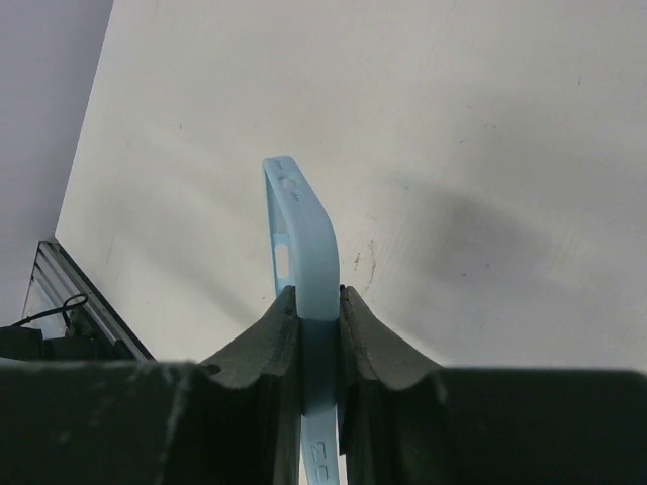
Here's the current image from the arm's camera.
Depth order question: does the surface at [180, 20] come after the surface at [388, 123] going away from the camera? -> Yes.
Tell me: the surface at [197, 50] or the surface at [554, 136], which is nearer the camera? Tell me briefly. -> The surface at [554, 136] is in front.
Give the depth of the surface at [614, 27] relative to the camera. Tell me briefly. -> About 22.3 cm.
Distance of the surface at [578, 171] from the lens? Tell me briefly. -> 22.7 cm.
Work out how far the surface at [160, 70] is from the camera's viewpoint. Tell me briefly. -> About 52.1 cm from the camera.
